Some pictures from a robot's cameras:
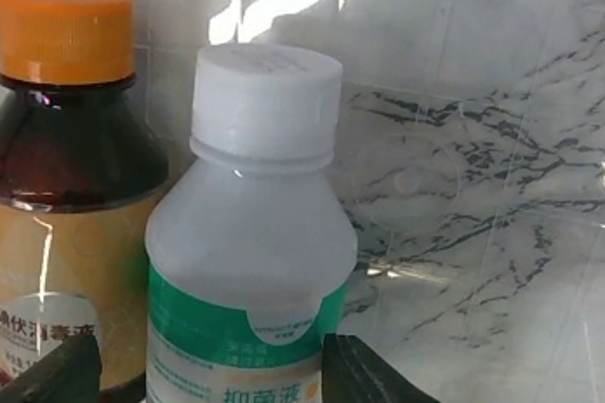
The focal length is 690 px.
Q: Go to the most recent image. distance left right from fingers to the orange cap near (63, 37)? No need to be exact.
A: left by 3 centimetres
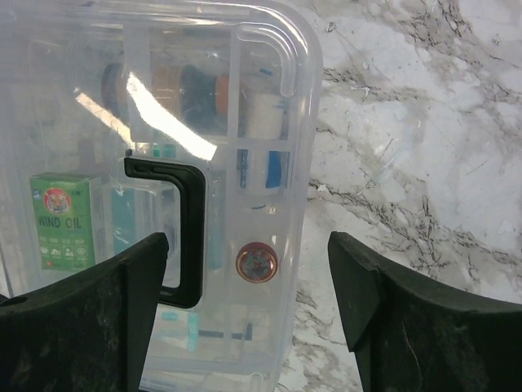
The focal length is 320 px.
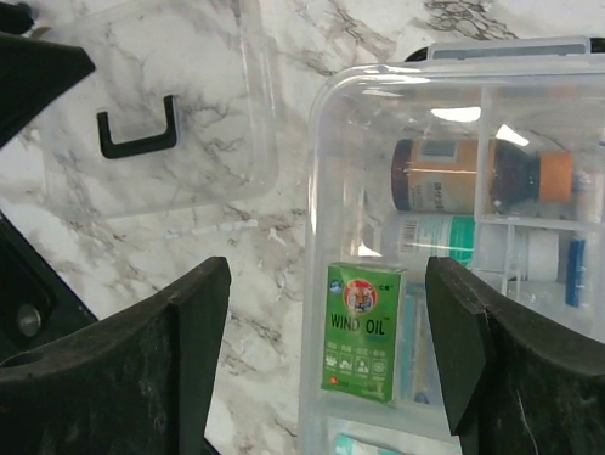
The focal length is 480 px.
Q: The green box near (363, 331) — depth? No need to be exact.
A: ~21 centimetres
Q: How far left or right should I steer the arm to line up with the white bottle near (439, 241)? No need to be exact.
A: right by 6 centimetres
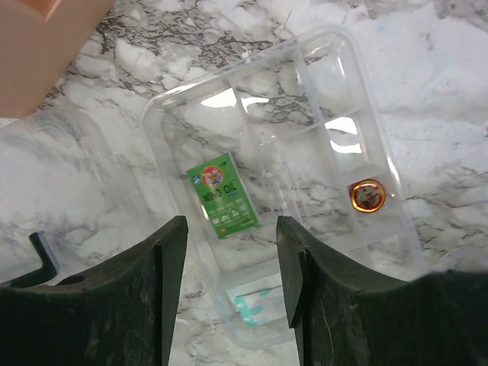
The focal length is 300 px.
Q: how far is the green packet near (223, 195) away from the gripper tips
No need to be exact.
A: ~7 centimetres
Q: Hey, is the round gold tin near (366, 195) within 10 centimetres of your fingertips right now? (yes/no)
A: no
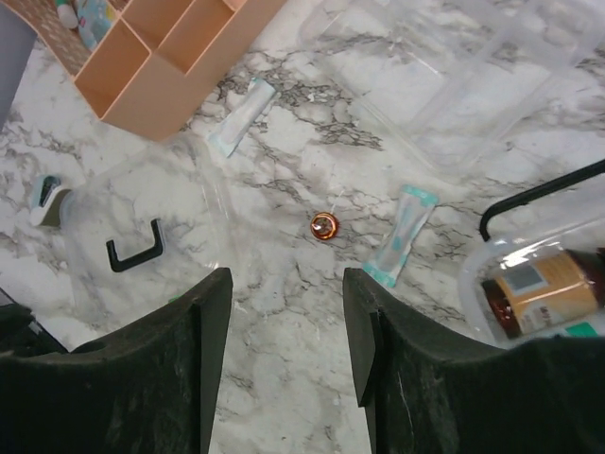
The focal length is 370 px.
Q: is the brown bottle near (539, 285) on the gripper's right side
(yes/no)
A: yes
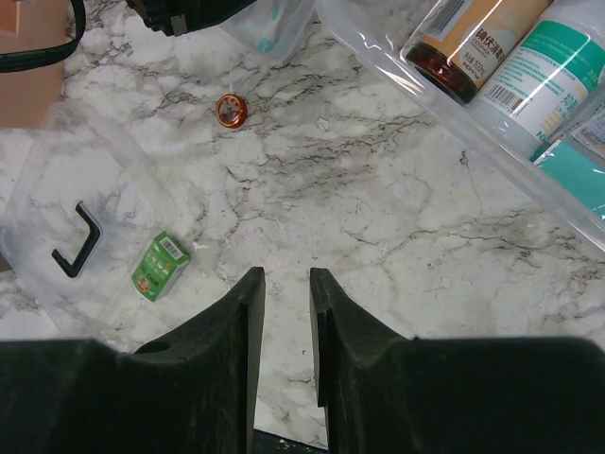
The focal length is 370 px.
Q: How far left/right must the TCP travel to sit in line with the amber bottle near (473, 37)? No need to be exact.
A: right by 9 centimetres
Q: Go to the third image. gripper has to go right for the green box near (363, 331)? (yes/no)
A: yes
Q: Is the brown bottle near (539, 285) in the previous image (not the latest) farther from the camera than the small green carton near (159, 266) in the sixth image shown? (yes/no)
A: no
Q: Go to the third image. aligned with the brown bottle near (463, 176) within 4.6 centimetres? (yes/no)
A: no
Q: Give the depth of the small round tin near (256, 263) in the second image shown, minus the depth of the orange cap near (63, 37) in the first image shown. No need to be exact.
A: 6 centimetres
